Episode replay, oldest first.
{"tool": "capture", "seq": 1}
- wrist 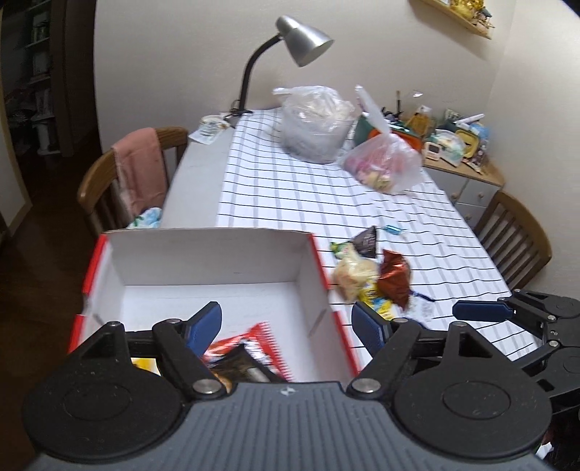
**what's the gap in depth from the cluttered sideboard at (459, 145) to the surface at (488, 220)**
17.0 centimetres

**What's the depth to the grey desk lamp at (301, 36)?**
60.2 centimetres

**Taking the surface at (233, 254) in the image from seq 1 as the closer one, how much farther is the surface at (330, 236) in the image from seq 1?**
16.8 centimetres

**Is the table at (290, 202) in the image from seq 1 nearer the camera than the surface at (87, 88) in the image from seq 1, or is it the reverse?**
the table at (290, 202) in the image from seq 1

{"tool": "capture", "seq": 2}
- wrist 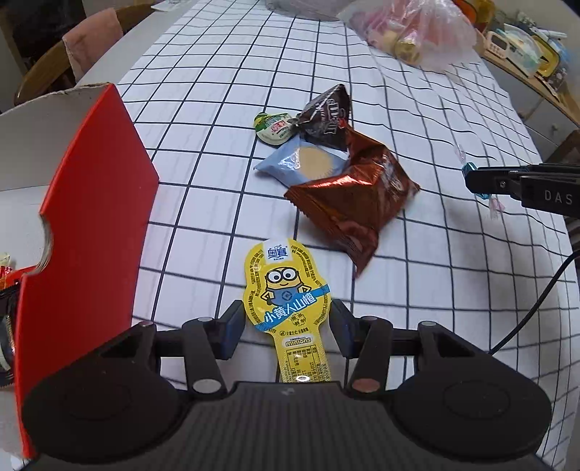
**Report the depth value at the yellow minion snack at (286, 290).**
15.5 centimetres

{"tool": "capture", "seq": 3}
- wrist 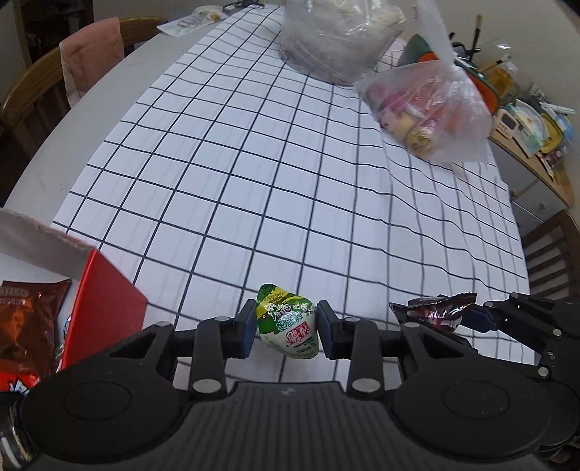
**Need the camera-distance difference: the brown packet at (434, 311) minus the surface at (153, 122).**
-13.2 centimetres

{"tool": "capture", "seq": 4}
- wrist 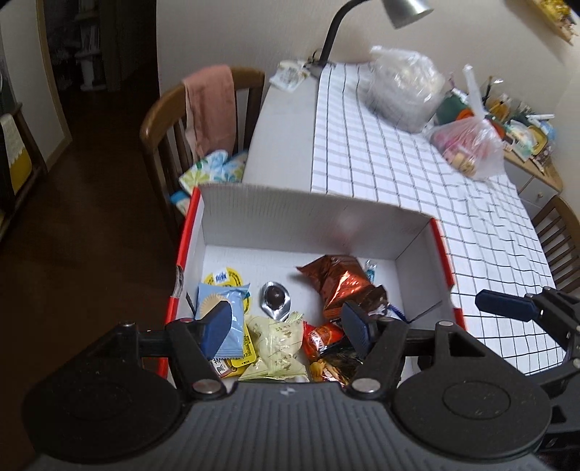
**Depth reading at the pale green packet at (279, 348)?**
24.3 centimetres

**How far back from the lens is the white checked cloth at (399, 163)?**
53.8 centimetres

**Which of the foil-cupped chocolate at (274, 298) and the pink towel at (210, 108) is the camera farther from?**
the pink towel

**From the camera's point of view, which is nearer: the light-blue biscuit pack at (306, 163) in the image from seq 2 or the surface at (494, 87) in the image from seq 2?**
the light-blue biscuit pack at (306, 163) in the image from seq 2

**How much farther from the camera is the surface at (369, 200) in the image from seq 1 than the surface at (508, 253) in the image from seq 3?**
28.5 centimetres

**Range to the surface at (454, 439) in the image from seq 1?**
3.6 centimetres

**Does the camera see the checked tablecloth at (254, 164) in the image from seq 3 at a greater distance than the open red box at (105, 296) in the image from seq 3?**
yes

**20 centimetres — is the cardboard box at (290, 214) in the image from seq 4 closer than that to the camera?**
no

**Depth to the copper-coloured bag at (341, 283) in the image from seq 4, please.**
28.3 centimetres

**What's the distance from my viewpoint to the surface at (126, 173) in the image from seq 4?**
133.8 centimetres

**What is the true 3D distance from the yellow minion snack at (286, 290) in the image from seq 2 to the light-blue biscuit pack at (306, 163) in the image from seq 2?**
11.1 centimetres

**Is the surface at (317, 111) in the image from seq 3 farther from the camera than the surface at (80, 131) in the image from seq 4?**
no

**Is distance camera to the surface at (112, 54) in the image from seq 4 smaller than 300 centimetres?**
yes

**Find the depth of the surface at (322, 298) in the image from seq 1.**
31.5 centimetres

